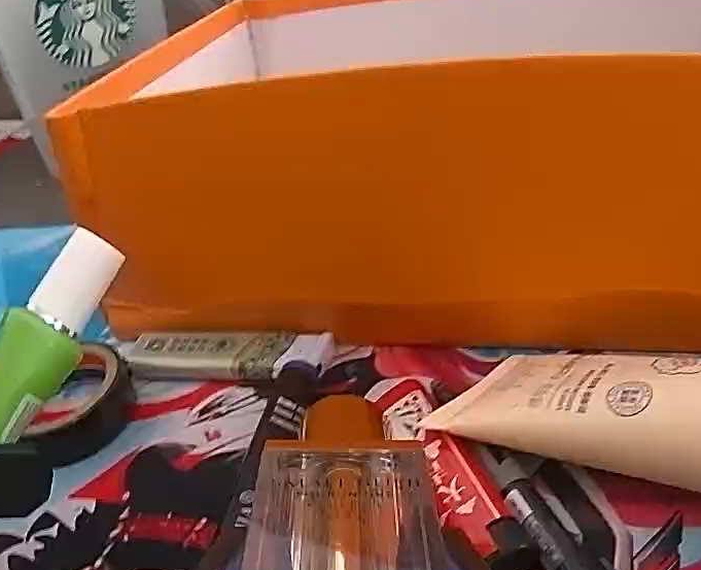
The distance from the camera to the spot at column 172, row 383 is 29.1 cm.
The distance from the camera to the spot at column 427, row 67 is 22.4 cm.
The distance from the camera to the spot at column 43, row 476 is 17.5 cm.
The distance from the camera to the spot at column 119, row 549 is 22.0 cm.
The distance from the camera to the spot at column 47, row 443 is 25.3 cm.
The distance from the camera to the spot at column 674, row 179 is 22.0 cm.
